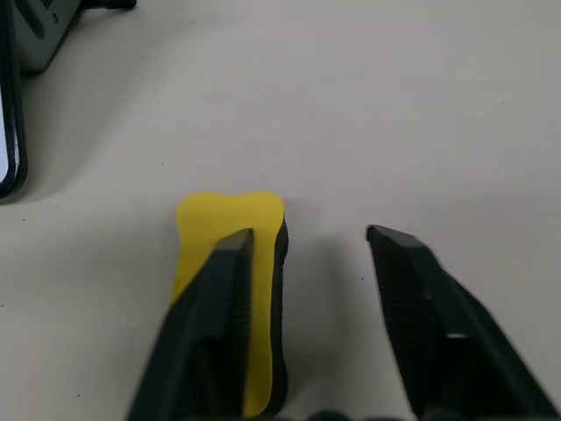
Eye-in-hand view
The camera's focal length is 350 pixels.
What distance separates pixel 264,300 from the camera? Report lengths in cm. A rough figure will do. Number only.
10
What depth would a depth sensor at the camera report for pixel 255,161? Report lengths in cm. A rough figure will do. Number only.
16
how far apart pixel 193,258 and pixel 203,268
Report lengths in cm. A rough figure will do. Number only.
4
Range to pixel 427,401? Report lengths in cm. A rough figure will do. Number only.
7
i need the depth for pixel 193,258
Report lengths in cm. A rough figure will do. Number only.
11
